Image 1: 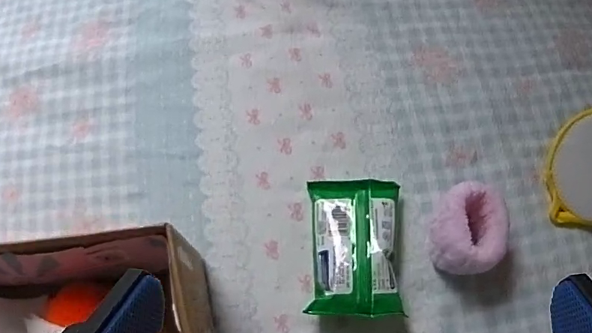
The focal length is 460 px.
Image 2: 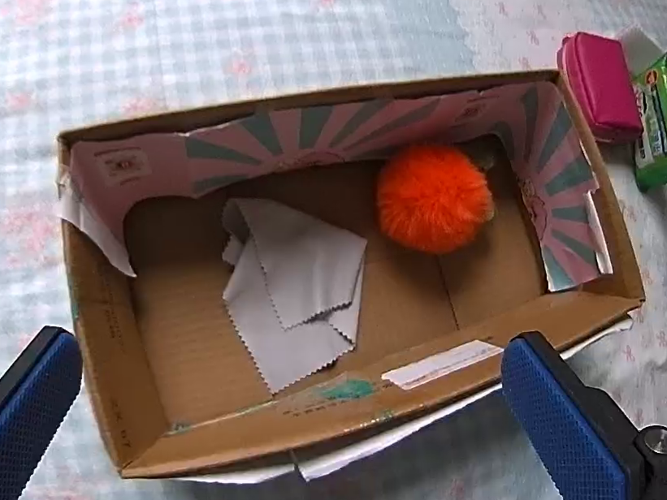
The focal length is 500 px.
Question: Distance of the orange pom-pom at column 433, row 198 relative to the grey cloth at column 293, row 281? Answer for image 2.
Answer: 10.6 cm

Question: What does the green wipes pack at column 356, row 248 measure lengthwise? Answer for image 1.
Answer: 11.1 cm

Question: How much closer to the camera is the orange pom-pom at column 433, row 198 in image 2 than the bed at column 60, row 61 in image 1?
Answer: 11.4 cm

